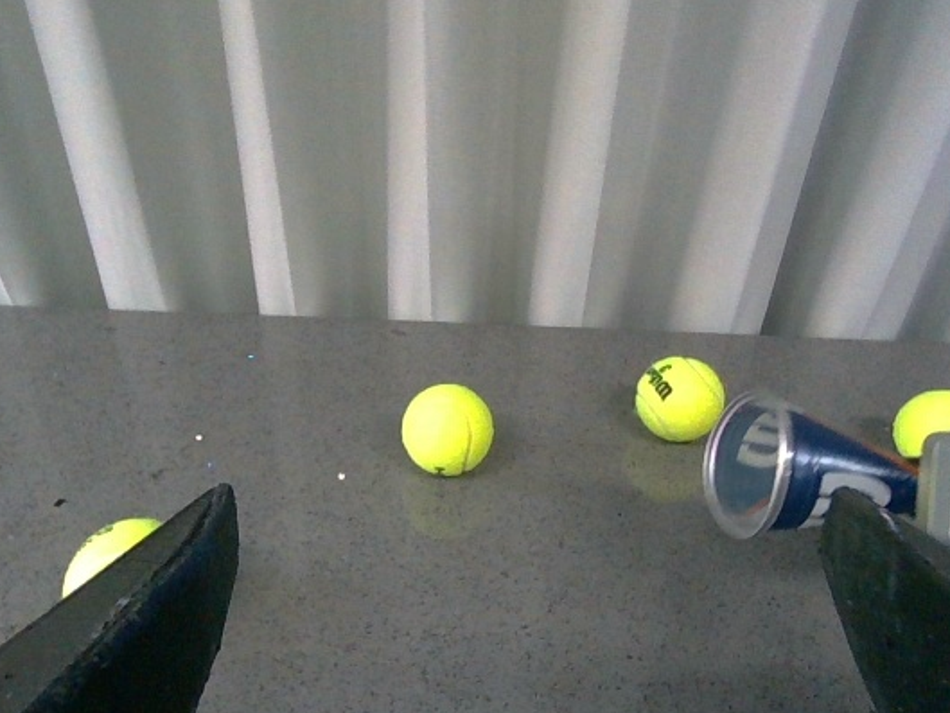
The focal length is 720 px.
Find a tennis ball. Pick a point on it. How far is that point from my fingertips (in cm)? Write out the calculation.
Where the fingertips would meet: at (521, 517), depth ≈ 10.2 cm
Tennis ball: at (449, 428), depth ≈ 50.7 cm
Ahead = object depth - fingertip depth = 50.7 - 10.2 = 40.5 cm
Right of the fingertips ≈ -1.5 cm
Down from the fingertips ≈ 2.2 cm
Straight-line distance = √(ahead² + right² + down²) = √(40.5² + (-1.5)² + 2.2²) = 40.6 cm
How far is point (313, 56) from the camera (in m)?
0.626
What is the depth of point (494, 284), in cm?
74.7
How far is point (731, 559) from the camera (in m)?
0.476
